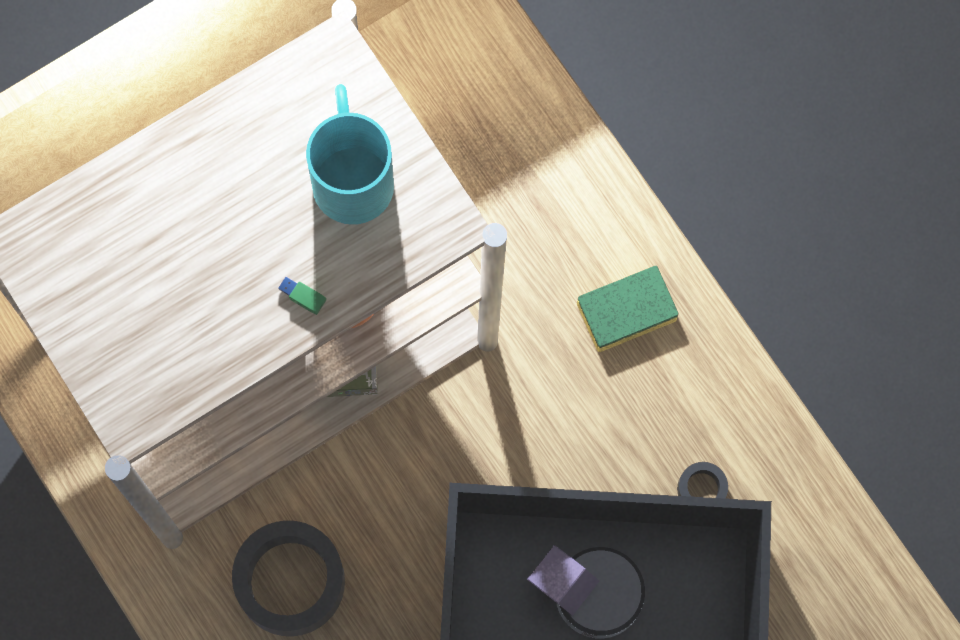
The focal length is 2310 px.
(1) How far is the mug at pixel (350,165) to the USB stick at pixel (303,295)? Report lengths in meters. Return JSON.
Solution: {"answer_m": 0.12}
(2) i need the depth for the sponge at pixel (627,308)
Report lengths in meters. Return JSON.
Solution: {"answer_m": 2.29}
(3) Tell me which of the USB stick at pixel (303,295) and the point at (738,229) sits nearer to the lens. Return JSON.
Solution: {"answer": "USB stick at pixel (303,295)"}
